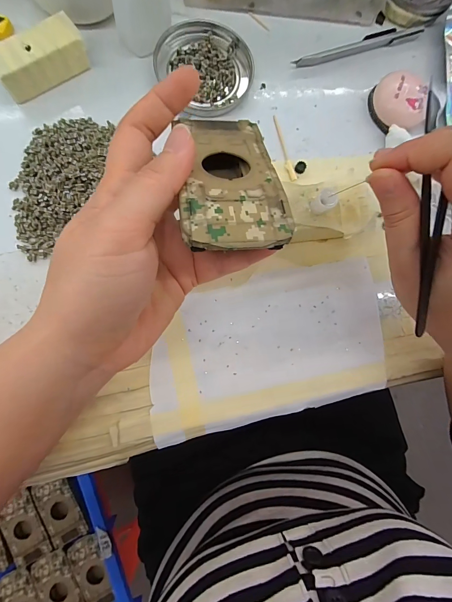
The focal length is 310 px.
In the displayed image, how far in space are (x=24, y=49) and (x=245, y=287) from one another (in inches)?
9.03

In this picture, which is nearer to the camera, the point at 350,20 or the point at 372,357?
the point at 372,357

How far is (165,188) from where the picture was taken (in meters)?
0.130

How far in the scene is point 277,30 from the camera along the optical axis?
27.4cm

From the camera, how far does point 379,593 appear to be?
0.565ft

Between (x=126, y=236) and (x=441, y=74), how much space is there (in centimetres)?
33.4

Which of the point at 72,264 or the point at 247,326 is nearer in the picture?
the point at 72,264

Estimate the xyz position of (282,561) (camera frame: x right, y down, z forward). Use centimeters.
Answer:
(3.6, 16.6, 19.6)

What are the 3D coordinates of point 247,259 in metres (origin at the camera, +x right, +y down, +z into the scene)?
(0.011, -0.022, 0.164)

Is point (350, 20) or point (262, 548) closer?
point (262, 548)

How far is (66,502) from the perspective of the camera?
0.452 metres

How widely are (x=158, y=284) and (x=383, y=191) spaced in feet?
0.421

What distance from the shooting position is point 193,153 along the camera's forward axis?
137mm

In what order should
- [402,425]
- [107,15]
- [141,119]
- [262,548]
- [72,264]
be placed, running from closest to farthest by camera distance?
1. [72,264]
2. [141,119]
3. [262,548]
4. [107,15]
5. [402,425]

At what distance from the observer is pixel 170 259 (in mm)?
171

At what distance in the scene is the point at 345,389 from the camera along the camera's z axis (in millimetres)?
242

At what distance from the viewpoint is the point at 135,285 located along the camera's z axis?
130 mm

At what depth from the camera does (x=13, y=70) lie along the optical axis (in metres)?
0.211

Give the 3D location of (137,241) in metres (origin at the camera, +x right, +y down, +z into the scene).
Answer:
(-0.036, -0.024, 0.125)

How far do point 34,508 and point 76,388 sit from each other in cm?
43.8

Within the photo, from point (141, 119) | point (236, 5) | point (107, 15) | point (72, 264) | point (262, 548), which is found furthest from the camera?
point (236, 5)

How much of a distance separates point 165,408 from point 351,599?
0.152 m

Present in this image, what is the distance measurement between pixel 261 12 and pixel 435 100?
0.569 ft
